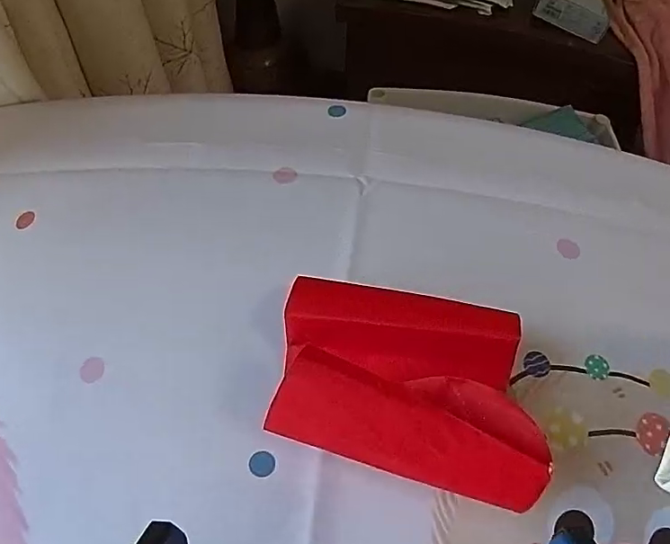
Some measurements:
1. When you look at this photo, can you tell me which of the two, the white cloth seen at (180,245) or the spot at pixel (522,492), is positioned farther away from the camera that took it?
The white cloth seen at (180,245).
2. Find the depth of the spot at pixel (365,173).
30 cm.
3. Which of the two, the spot at pixel (545,367) or the spot at pixel (393,123), is further from the camera?
The spot at pixel (393,123).
4. Depth-wise, which is further back, the spot at pixel (628,241) or the spot at pixel (321,335)?
The spot at pixel (628,241).
5. camera to the spot at pixel (192,470) distance pls
21 cm.
6. distance from the spot at pixel (628,241) to the white cloth seen at (180,245)?
24 cm.
